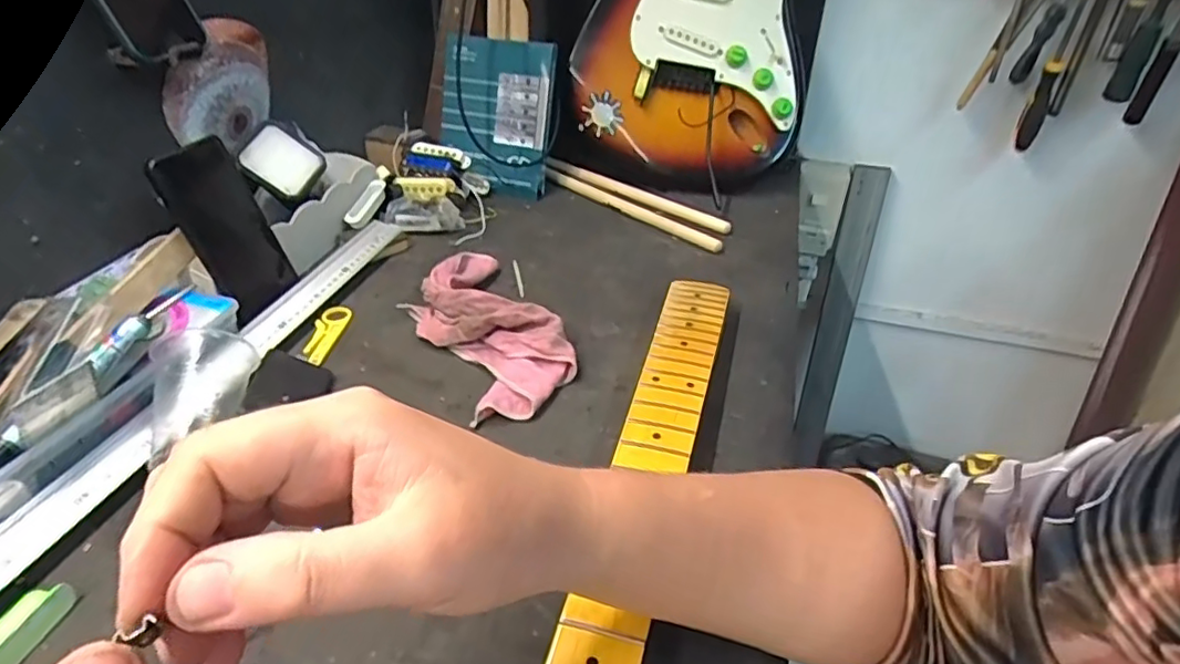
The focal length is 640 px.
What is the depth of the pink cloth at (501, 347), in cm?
56.8
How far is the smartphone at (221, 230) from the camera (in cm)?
55.4
